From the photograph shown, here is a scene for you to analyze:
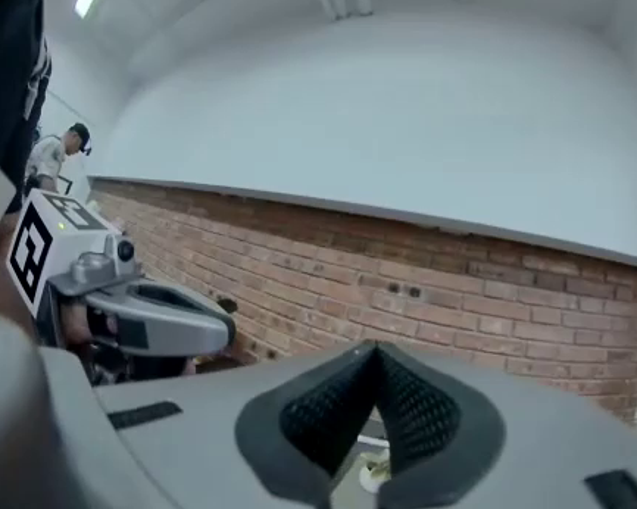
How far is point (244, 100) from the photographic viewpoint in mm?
1118

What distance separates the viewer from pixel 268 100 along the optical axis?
3.367 feet

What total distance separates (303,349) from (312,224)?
47.7 centimetres

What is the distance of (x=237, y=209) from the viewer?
1.104 meters

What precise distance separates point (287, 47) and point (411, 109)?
1088mm

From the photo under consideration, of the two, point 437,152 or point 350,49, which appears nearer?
point 437,152

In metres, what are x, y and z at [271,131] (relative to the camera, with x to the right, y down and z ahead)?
(-0.235, -0.548, 0.944)

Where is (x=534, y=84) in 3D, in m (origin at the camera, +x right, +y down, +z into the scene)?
(0.857, -0.713, 0.478)

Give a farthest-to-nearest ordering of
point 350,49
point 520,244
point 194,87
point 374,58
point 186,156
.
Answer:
point 194,87
point 186,156
point 350,49
point 374,58
point 520,244

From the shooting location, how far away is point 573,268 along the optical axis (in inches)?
17.60

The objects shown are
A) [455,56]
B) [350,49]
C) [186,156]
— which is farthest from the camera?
[186,156]

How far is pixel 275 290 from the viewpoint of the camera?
905 millimetres

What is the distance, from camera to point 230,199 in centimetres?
114.7

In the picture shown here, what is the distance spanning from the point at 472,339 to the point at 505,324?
0.118m

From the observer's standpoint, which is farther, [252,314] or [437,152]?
[252,314]

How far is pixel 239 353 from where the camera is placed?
0.917 metres

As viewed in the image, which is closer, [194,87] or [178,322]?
[178,322]

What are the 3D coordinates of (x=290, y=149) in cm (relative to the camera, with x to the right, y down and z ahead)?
(-12.8, -42.4, 86.6)

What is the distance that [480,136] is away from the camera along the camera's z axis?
0.557m

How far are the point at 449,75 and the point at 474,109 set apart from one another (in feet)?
0.764

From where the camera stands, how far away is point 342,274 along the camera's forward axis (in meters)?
0.805

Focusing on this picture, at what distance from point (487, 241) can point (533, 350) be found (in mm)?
403

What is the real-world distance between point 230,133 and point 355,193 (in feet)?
2.702
